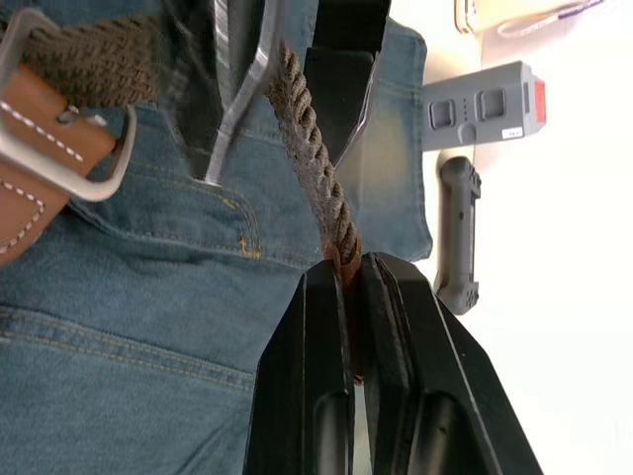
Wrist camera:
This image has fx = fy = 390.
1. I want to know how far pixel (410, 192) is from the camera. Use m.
about 0.436 meters
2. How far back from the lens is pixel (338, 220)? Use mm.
about 91 millimeters
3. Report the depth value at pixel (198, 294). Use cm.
about 23.0 centimeters
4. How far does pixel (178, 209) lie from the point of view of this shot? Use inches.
about 8.7 inches
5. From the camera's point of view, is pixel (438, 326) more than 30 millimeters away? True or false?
true
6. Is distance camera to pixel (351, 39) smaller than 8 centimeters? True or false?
false
